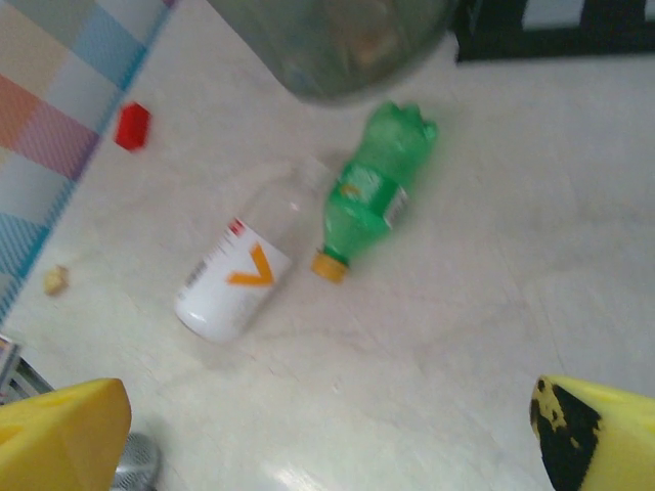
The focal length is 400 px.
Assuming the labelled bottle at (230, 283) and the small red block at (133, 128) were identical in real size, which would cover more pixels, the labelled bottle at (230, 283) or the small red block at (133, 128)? The labelled bottle
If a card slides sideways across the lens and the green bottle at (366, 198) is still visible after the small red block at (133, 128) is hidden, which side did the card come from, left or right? Left
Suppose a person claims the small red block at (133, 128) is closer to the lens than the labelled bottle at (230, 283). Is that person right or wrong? Wrong
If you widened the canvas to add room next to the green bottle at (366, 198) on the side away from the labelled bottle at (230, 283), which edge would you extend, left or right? Right
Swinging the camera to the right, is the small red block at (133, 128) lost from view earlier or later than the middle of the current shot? Earlier
